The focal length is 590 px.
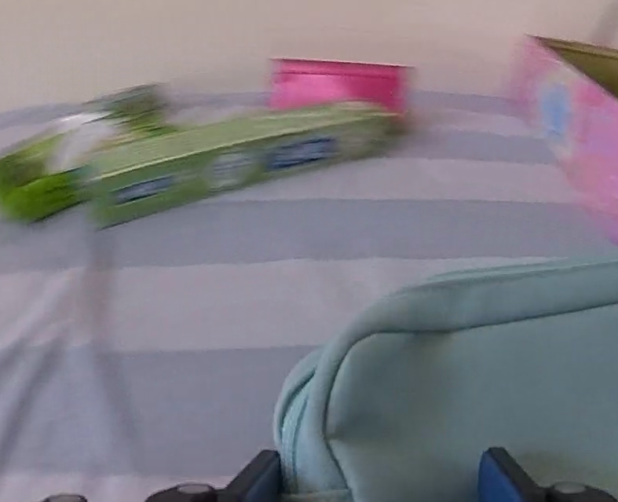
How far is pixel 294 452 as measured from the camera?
0.12 meters

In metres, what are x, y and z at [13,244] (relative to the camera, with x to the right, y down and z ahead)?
(-0.157, -0.008, 0.283)

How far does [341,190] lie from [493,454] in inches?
8.99

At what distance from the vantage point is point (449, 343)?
14.0 cm

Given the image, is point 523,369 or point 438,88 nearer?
point 523,369

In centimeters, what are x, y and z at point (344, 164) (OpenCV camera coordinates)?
(2.1, -5.3, 35.9)

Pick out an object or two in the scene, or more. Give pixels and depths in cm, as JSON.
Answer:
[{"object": "light teal zip pouch", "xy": [554, 373], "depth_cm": 14.1}, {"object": "long green toothpaste carton", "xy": [239, 169], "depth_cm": 32.4}, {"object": "small magenta pouch", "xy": [338, 86], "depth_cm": 40.1}]

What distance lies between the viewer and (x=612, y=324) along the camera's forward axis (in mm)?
151

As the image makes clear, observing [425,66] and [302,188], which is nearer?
[302,188]

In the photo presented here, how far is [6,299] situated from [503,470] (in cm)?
22.7

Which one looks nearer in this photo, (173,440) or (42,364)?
(173,440)

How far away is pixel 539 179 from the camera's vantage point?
0.35 metres

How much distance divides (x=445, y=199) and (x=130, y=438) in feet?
0.71

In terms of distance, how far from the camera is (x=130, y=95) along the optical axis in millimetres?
420

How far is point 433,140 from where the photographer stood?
402mm

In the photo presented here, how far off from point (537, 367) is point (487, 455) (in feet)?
0.12

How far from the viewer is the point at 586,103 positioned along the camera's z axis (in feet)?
1.10

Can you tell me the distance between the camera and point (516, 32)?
50.2 cm
